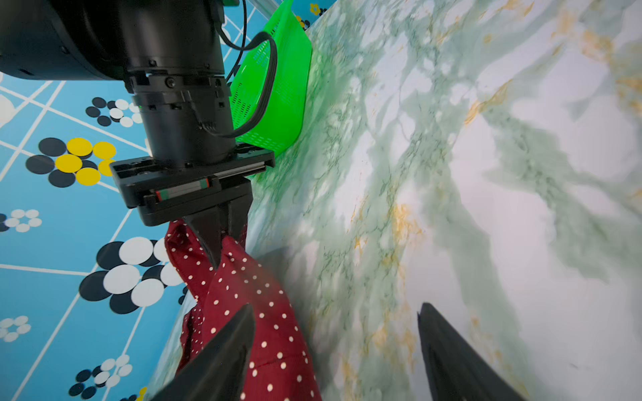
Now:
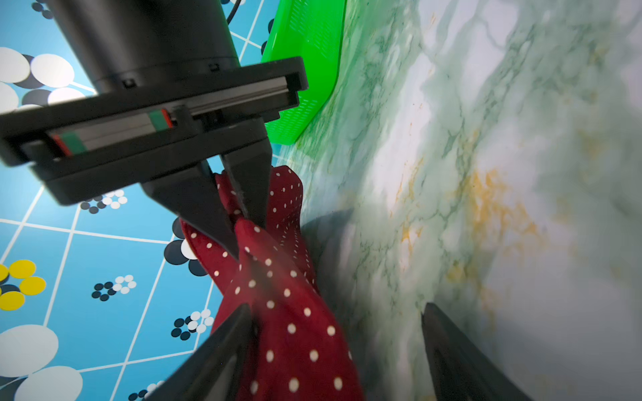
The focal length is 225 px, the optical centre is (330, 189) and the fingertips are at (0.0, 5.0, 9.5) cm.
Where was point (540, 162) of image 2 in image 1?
[423, 200]
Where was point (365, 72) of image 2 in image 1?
[326, 131]
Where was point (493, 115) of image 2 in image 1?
[404, 175]
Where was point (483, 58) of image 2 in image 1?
[400, 144]
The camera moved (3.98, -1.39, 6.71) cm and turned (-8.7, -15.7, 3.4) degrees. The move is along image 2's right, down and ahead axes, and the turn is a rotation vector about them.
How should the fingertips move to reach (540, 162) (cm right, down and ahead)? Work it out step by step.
Same point in image 1: (423, 200)
Lens distortion: small
With the camera's turn undone = (423, 200) rotated by (8.7, 15.7, -3.4) degrees = (507, 156)
Parallax in x = 507 - 540 = -33 px
Pixels from centre = 507 - 330 = 177 px
Depth = (focal length · move right - pixels from centre · move ahead) / parallax = (225 · 3.98 - 177 · 6.71) / (-33) = (895.5 - 1187.67) / (-33) = -292.17 / (-33) = 8.9 cm
Right of the camera = (x - centre x) · depth / focal length = (540 - 330) · 8.9 / 225 = 8.3 cm
Down from the camera = (y - centre y) · depth / focal length = (162 - 189) · 8.9 / 225 = -1.1 cm
Offset = (right, down, depth) - fingertips = (8.3, -1.1, 8.9) - (0.0, 5.0, 9.5) = (8.3, -6.1, -0.6) cm
Between the fingers? no
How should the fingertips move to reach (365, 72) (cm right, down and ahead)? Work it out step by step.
Same point in image 1: (326, 131)
Lens distortion: small
With the camera's turn undone = (326, 131) rotated by (8.7, 15.7, -3.4) degrees = (386, 88)
Parallax in x = 386 - 365 = 21 px
Pixels from centre = 386 - 330 = 56 px
Depth = (focal length · move right - pixels from centre · move ahead) / parallax = (225 · 3.98 - 56 · 6.71) / 21 = (895.5 - 375.76) / 21 = 519.74 / 21 = 24.7 cm
Right of the camera ≈ 3.8 cm
Down from the camera ≈ -12.1 cm
Offset = (right, down, depth) - fingertips = (3.8, -12.1, 24.7) - (0.0, 5.0, 9.5) = (3.8, -17.1, 15.2) cm
Between the fingers? no
